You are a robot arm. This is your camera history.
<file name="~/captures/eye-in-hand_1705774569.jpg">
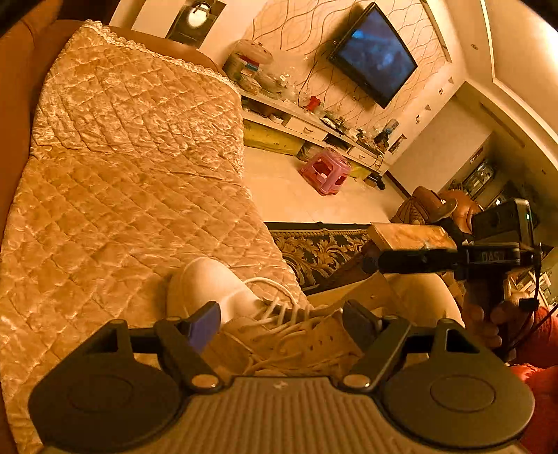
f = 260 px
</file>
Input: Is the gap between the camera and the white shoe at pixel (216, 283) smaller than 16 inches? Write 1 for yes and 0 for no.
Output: 1
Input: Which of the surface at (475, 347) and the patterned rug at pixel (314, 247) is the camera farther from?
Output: The patterned rug at pixel (314, 247)
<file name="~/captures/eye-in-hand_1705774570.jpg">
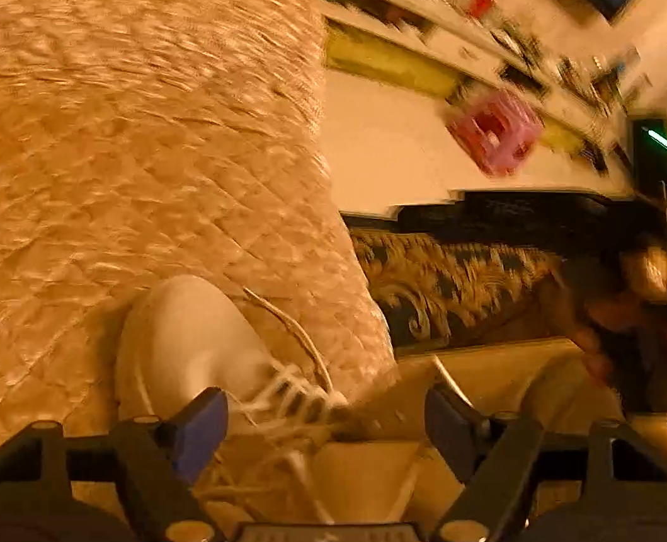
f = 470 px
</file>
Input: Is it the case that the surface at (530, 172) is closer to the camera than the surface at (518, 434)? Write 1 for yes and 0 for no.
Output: 0
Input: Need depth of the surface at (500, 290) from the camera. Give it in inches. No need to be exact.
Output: 52 inches
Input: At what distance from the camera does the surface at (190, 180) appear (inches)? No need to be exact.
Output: 17 inches
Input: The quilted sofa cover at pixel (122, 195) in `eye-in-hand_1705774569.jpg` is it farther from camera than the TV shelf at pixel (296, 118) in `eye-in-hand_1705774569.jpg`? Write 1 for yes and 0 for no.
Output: 0
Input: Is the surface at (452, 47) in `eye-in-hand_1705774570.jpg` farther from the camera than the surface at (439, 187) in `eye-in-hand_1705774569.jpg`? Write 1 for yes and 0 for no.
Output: 0
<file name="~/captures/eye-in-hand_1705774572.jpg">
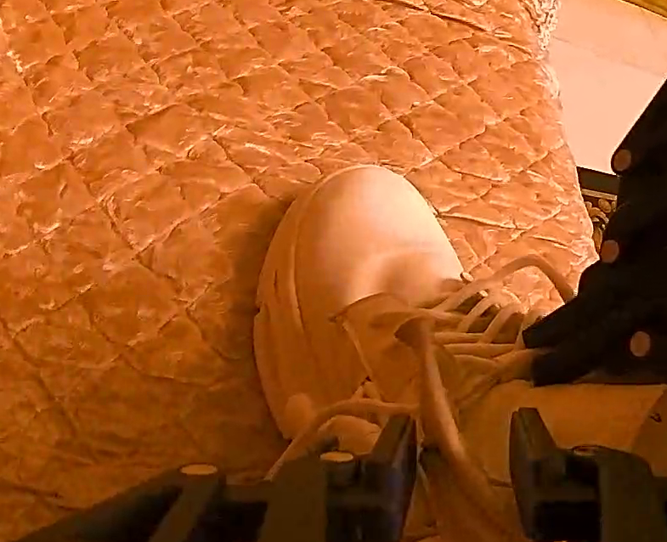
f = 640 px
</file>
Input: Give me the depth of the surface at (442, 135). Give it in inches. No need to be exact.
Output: 18 inches
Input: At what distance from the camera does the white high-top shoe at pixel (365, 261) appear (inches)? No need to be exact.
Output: 12 inches
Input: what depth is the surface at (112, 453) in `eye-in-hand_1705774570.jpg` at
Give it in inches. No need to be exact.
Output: 3 inches
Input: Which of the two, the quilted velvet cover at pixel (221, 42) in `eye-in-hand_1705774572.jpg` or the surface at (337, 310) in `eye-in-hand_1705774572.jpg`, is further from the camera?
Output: The quilted velvet cover at pixel (221, 42) in `eye-in-hand_1705774572.jpg`
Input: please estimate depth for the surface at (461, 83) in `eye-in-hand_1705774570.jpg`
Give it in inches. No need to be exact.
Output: 77 inches
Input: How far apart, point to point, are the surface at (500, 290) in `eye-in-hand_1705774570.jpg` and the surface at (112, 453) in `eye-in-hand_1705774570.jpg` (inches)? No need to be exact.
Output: 53 inches
